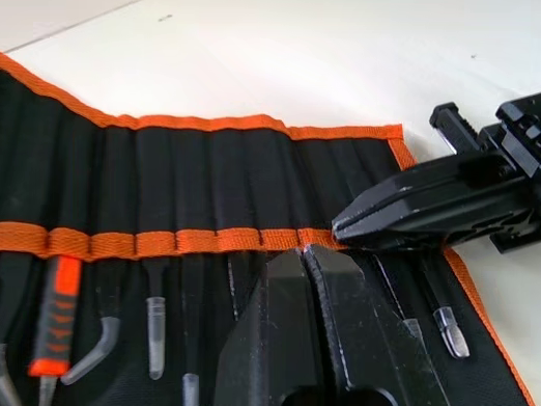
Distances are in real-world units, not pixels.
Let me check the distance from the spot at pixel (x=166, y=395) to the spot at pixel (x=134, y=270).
Roughly 4.5 centimeters.
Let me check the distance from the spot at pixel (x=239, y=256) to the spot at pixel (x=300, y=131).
Roughly 8.4 centimeters.
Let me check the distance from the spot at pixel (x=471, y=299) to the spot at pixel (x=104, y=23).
Roughly 23.2 centimeters.
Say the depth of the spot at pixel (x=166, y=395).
Approximately 12.5 centimeters.
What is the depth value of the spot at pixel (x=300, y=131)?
Maybe 21.2 centimeters.
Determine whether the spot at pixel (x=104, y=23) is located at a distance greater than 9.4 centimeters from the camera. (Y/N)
Y.
